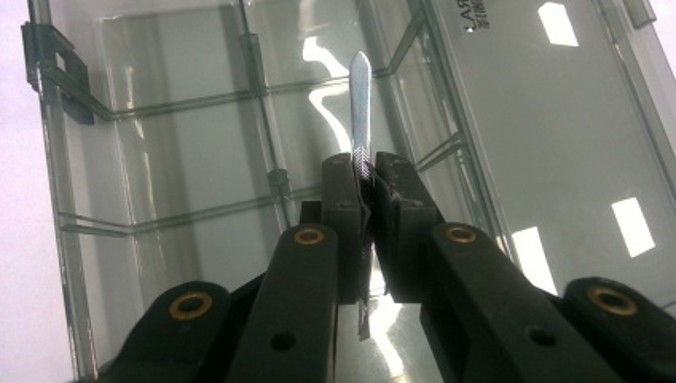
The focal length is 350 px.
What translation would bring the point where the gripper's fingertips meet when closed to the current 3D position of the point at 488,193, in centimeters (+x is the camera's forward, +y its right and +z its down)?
(1.0, 4.5, -0.6)

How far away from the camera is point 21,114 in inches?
5.54

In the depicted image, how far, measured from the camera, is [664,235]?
0.550 feet

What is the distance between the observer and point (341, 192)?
86 millimetres

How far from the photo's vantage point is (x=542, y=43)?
177mm

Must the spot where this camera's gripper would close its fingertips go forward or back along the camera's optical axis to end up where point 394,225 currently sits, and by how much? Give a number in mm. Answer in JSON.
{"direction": "back", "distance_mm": 33}

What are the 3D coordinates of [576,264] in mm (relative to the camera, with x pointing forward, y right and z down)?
(159, 111, 34)

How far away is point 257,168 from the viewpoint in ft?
0.486

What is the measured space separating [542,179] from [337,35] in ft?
0.392

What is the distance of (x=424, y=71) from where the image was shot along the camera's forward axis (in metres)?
0.154

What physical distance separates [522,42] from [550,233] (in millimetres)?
96

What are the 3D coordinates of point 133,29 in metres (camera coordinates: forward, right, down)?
(0.152, -0.091, -0.072)

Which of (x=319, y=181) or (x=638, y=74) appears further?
(x=638, y=74)

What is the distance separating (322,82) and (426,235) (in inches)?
4.10

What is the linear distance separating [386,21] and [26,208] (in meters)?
0.175

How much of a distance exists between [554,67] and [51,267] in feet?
0.800

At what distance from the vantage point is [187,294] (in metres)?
0.062

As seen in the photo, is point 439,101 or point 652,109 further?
point 652,109

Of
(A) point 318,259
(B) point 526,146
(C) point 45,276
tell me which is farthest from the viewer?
(B) point 526,146

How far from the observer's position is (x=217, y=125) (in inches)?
5.89

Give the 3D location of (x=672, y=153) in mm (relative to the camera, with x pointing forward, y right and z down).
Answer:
(176, 171, -19)

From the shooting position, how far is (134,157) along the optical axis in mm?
143

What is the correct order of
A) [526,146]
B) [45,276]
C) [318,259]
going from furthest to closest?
[526,146], [45,276], [318,259]

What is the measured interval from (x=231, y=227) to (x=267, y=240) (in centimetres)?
1.5

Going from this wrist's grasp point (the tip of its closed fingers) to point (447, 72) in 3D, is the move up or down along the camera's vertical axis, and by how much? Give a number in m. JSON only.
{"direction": "up", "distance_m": 0.050}

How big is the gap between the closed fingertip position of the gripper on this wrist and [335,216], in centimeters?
3.4
